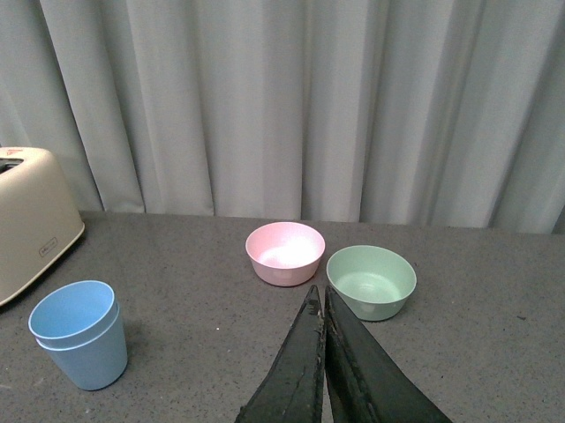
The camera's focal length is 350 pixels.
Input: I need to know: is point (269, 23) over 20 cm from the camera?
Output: Yep.
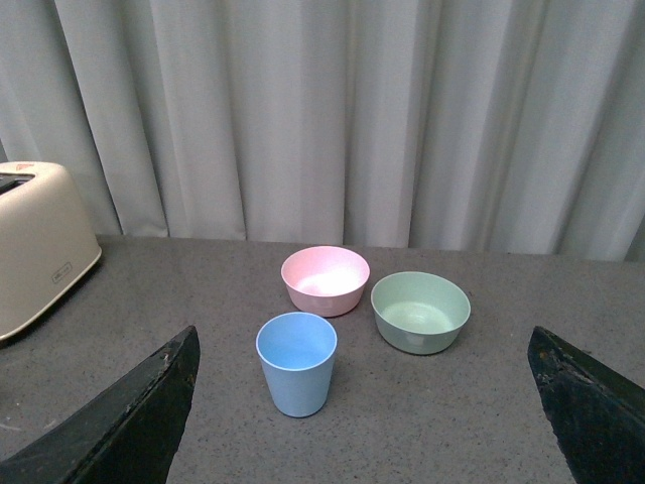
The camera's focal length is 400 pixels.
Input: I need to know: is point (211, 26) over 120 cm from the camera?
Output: Nope.
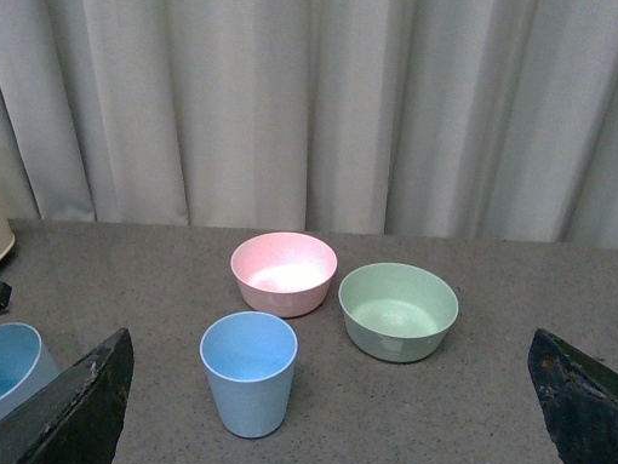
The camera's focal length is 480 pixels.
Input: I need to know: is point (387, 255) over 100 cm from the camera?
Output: Nope.
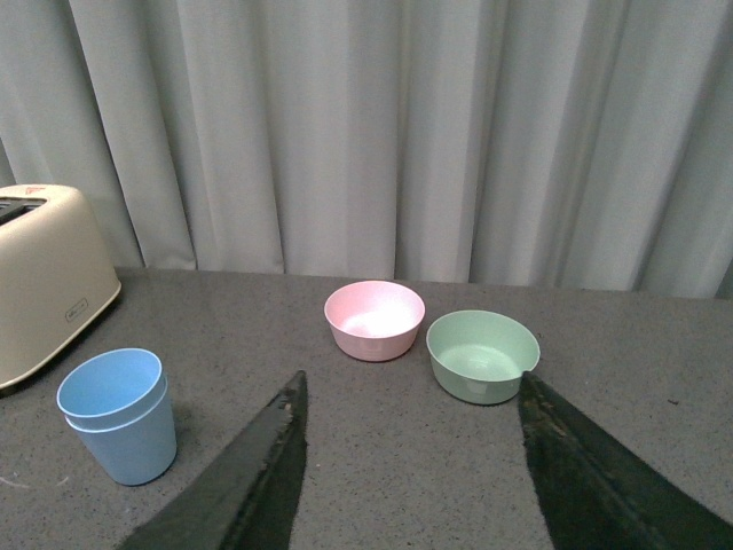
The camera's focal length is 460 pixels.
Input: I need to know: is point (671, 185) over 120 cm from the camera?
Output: Nope.
